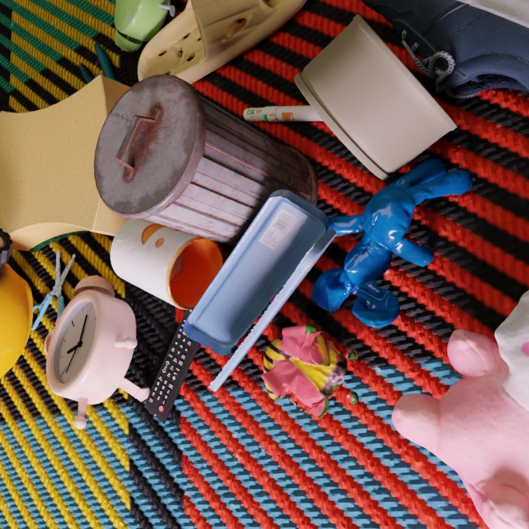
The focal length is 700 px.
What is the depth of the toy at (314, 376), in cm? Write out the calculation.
Endpoints: (267, 346), (340, 385)
Real span ~ 7.8 cm
Span in pixels = sqrt((340 - 267)**2 + (385 - 346)**2) = 83 px
Distance from the camera = focal length * real span / span in pixels = 700 * 7.8 / 83 = 65.8 cm
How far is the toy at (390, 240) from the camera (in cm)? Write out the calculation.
Endpoints: (437, 158), (354, 315)
Real span ~ 15.5 cm
Span in pixels = sqrt((437 - 354)**2 + (315 - 158)**2) = 178 px
Distance from the camera = focal length * real span / span in pixels = 700 * 15.5 / 178 = 61.0 cm
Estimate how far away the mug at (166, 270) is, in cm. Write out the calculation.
Endpoints: (116, 233), (210, 282)
Real span ~ 11.9 cm
Span in pixels = sqrt((210 - 116)**2 + (282 - 233)**2) = 106 px
Distance from the camera = focal length * real span / span in pixels = 700 * 11.9 / 106 = 78.6 cm
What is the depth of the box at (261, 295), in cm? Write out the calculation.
Endpoints: (330, 228), (210, 389)
Real span ~ 18.9 cm
Span in pixels = sqrt((330 - 210)**2 + (389 - 228)**2) = 201 px
Distance from the camera = focal length * real span / span in pixels = 700 * 18.9 / 201 = 65.8 cm
